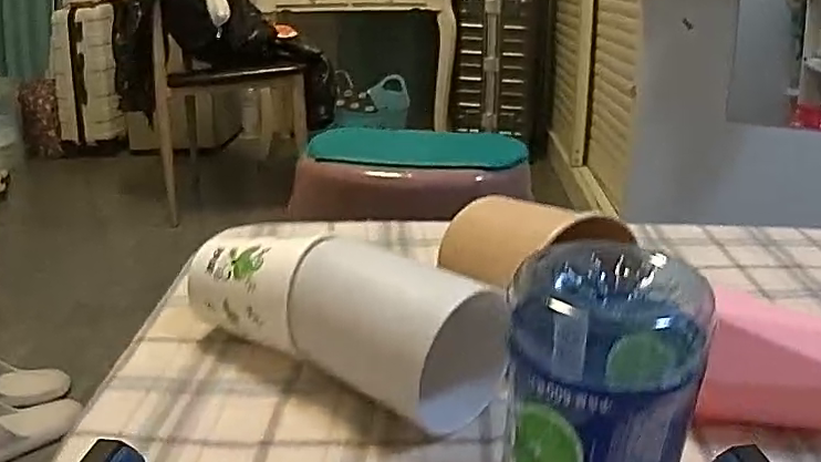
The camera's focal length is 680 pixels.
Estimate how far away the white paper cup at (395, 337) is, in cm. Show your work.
Real size: about 6.5 cm
Edges: (375, 399), (421, 263)
Size in pixels = sqrt((421 - 375)^2 + (399 - 263)^2) = 144 px
Depth = focal length * real size / size in pixels = 680 * 6.5 / 144 = 30.7 cm
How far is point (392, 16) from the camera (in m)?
2.524
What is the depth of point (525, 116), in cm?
251.2
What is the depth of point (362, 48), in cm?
258.9
